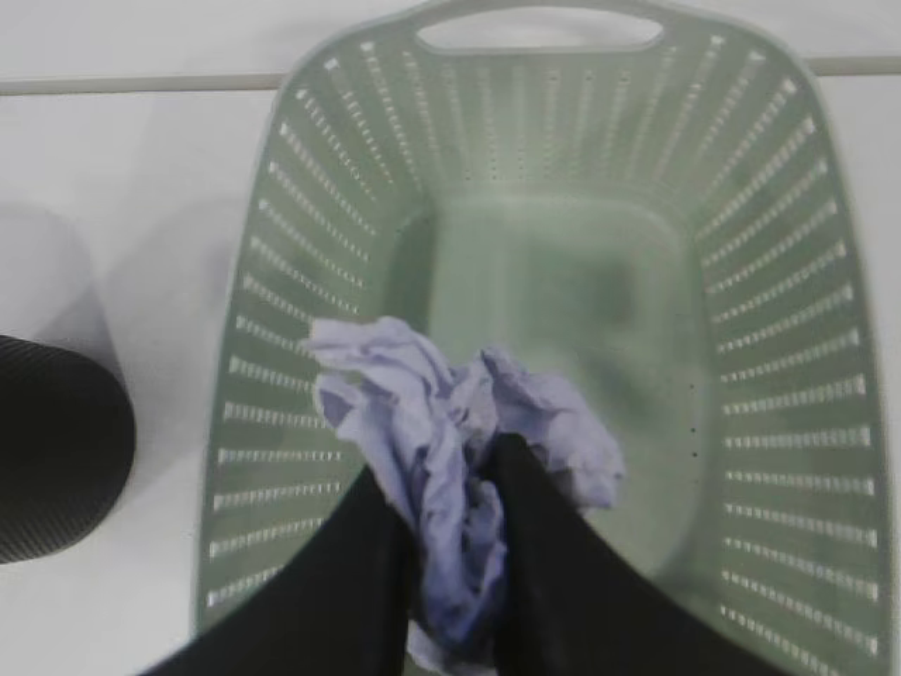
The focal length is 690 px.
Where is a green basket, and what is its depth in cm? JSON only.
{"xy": [627, 217], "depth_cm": 26.1}
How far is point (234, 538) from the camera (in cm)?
17.6
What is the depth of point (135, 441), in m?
0.27
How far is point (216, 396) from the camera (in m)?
0.17
